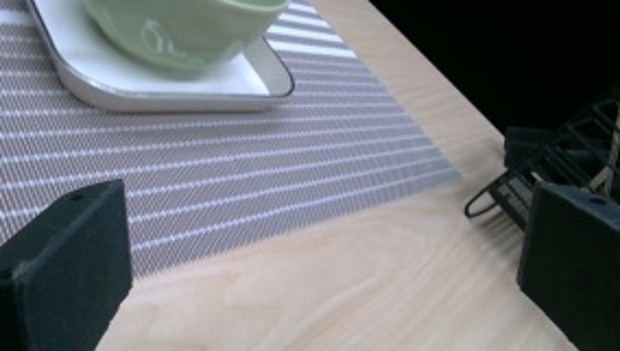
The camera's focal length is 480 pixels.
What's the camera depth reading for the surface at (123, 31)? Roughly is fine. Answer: 9 inches
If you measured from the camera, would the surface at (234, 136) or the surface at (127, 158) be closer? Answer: the surface at (127, 158)
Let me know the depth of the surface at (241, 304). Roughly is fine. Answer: 8 inches
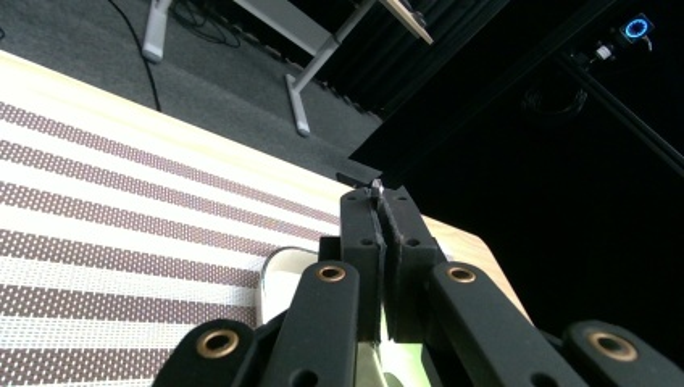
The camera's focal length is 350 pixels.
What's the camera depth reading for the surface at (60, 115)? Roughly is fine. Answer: 7 inches
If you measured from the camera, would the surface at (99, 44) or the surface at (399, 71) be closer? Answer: the surface at (99, 44)
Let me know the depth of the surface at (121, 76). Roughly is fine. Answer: 48 inches
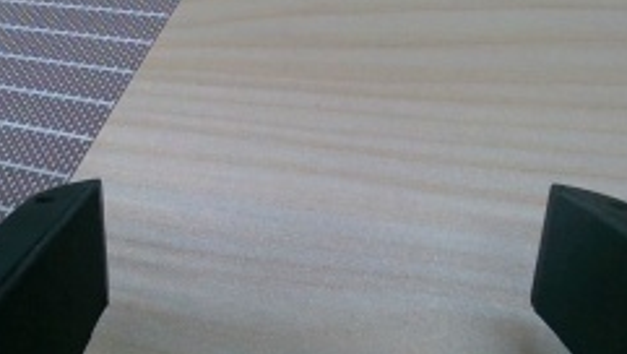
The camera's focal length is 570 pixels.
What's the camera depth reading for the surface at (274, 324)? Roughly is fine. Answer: 4 inches
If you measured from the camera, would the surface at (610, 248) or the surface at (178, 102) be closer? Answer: the surface at (610, 248)
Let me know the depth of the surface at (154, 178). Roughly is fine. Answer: 5 inches
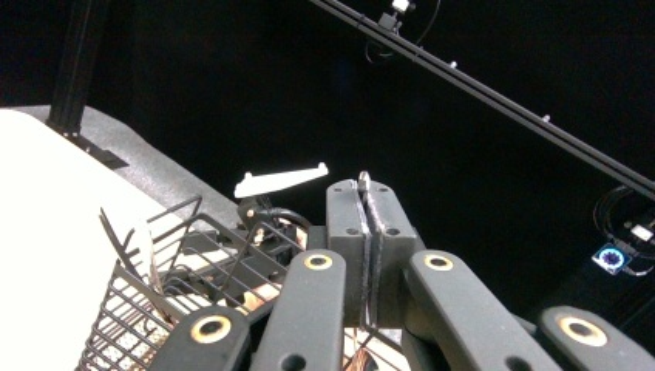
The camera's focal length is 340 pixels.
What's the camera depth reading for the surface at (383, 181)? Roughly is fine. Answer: 48 inches
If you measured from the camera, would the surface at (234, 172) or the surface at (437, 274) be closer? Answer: the surface at (437, 274)
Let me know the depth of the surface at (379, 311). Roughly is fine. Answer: 3 inches
